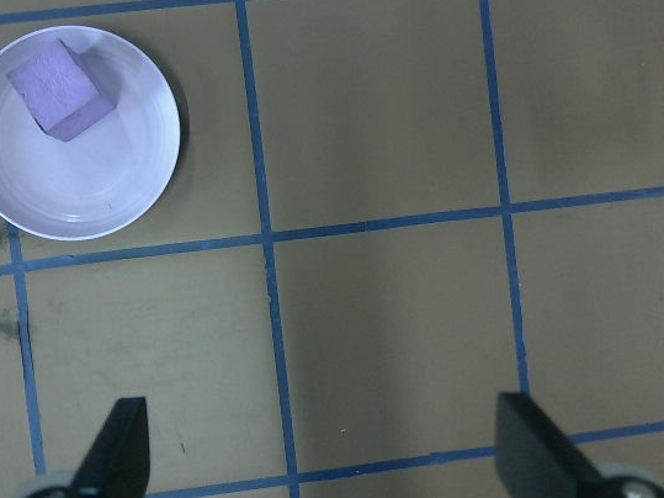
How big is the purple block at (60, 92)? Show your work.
Physical size ≈ 7.6 cm
Edges: (35, 56), (86, 128)
Size in the image = √((86 - 35)² + (128 - 56)²) = 88 px
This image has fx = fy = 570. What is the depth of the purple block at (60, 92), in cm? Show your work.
Distance from the camera = focal length × physical size / size in the image = 570 × 7.6 / 88 = 49.2 cm
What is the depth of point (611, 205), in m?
0.576
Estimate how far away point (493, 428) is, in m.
0.568
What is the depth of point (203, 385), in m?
0.555
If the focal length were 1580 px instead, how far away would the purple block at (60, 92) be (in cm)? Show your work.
Distance from the camera = focal length × physical size / size in the image = 1580 × 7.6 / 88 = 136.5 cm
